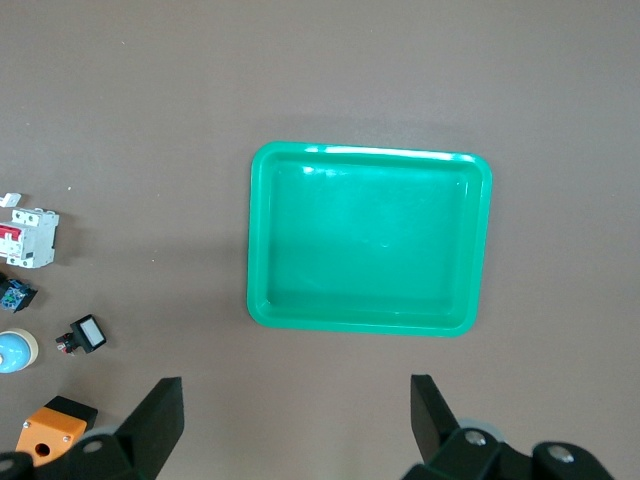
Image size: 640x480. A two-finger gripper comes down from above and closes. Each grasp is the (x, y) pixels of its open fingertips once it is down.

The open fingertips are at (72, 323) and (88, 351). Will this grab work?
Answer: Yes

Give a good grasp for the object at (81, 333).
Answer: [[76, 308], [101, 357]]

